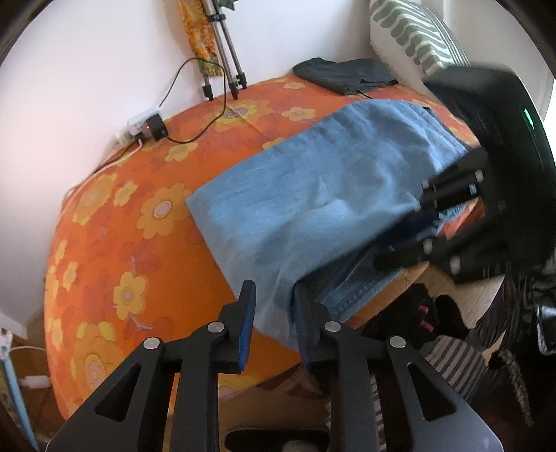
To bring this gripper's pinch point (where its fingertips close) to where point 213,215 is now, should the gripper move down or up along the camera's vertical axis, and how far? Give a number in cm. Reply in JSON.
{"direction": "up", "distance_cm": 5.2}

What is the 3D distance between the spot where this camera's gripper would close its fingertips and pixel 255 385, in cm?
10.8

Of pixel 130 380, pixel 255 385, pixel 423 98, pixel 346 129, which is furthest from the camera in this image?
pixel 423 98

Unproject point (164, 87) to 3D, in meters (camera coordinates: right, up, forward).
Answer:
(-0.299, 0.392, 0.423)

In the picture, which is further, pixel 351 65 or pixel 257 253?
pixel 351 65

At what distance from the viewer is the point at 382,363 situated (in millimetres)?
60

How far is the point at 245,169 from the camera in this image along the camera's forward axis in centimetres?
27.2

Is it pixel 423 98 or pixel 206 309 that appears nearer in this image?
pixel 206 309

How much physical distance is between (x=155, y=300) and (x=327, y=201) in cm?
23.4

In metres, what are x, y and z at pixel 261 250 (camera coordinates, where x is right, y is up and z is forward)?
(-0.012, -0.017, 0.189)

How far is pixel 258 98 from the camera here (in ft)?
1.516

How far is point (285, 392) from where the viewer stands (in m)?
0.417

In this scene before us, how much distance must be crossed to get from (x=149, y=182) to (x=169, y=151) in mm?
92

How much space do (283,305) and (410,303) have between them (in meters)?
0.401

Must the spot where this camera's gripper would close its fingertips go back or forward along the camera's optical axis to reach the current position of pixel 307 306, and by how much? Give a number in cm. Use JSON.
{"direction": "back", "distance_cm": 3.4}

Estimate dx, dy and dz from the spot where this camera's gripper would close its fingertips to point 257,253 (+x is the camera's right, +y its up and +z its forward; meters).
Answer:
(-0.015, 0.014, 0.057)

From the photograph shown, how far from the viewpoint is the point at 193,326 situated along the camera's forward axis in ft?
0.630

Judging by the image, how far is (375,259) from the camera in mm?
149

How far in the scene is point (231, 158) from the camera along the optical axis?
328 millimetres

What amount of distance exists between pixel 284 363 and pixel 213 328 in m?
0.121

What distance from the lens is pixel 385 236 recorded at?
6.27 inches

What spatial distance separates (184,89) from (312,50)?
442 millimetres

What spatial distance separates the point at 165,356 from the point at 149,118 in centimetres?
54.1

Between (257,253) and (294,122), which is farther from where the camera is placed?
(294,122)

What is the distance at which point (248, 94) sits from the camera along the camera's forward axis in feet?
1.600

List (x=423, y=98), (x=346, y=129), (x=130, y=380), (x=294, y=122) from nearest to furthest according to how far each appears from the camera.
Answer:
1. (x=130, y=380)
2. (x=346, y=129)
3. (x=294, y=122)
4. (x=423, y=98)

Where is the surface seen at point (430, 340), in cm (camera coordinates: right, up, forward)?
(34.5, -24.2, 32.9)
